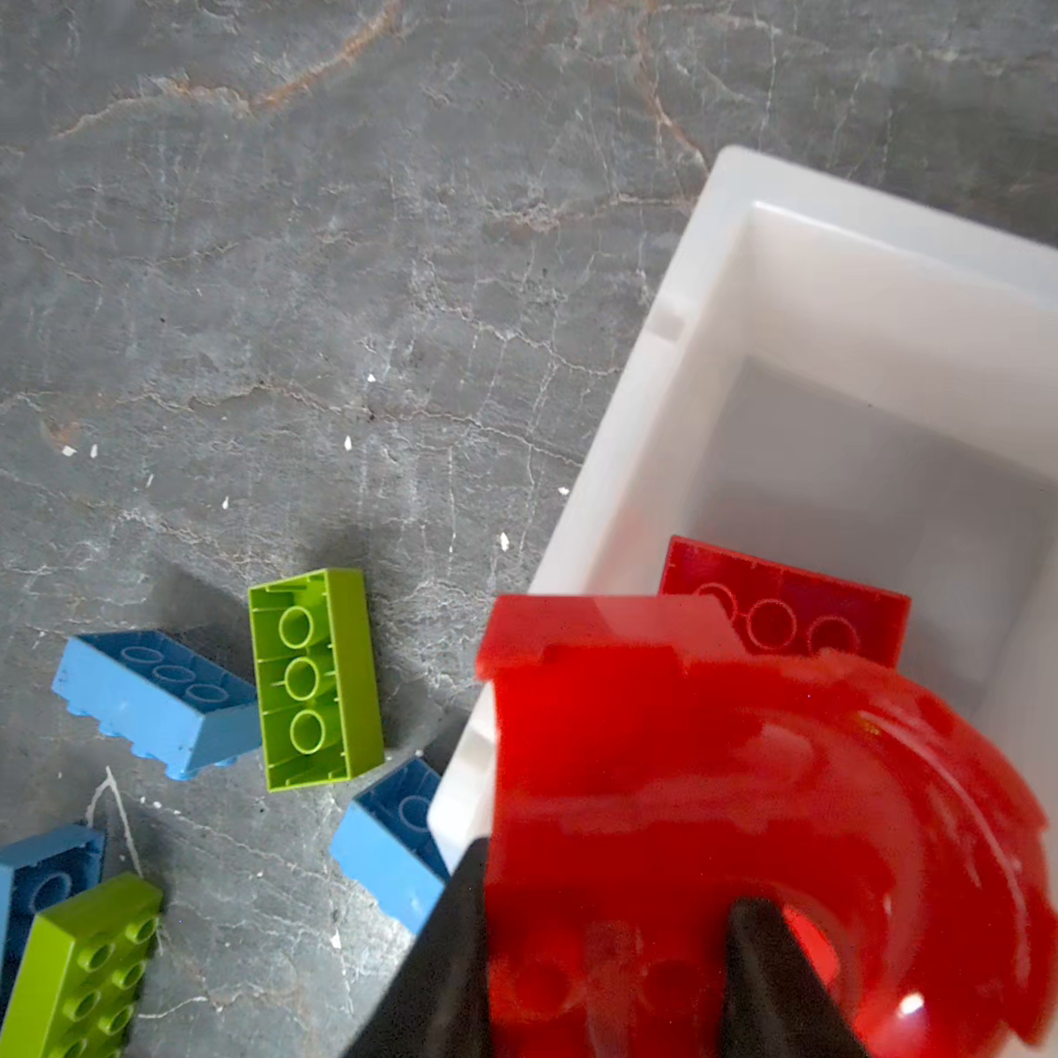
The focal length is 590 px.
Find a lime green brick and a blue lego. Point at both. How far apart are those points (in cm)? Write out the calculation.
Lime green brick: at (87, 949), depth ≈ 19.8 cm
Blue lego: at (158, 696), depth ≈ 19.6 cm
Gap in the image plane ≈ 8.5 cm
Depth gap = 19.8 - 19.6 = 0.2 cm
Straight-line distance = √(gap in the image plane² + depth gap²) = √(8.5² + 0.2²) = 8.5 cm
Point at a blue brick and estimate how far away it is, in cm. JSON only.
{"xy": [381, 846], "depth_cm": 17.4}
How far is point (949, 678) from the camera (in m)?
0.170
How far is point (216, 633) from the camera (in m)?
0.230
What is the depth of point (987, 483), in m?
0.170
